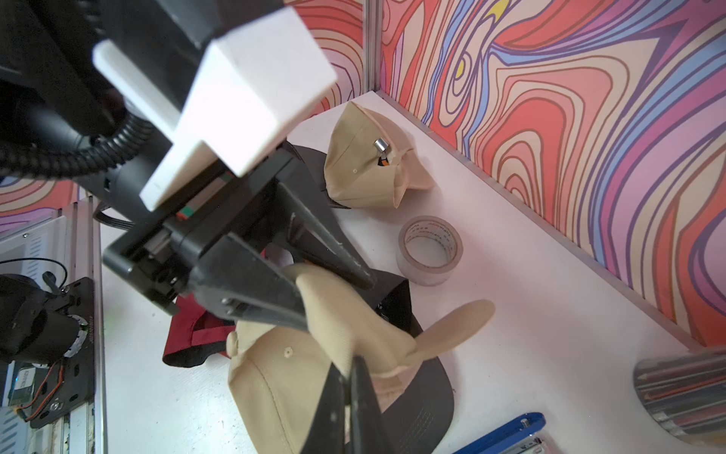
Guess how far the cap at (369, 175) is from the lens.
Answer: approx. 0.420 metres
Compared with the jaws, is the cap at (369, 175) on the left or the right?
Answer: right
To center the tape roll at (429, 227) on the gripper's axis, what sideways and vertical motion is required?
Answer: 0.132 metres right and 0.109 metres down
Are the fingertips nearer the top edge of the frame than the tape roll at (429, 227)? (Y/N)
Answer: N
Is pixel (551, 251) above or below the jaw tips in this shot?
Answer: above
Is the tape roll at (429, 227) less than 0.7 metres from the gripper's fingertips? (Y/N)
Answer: Y
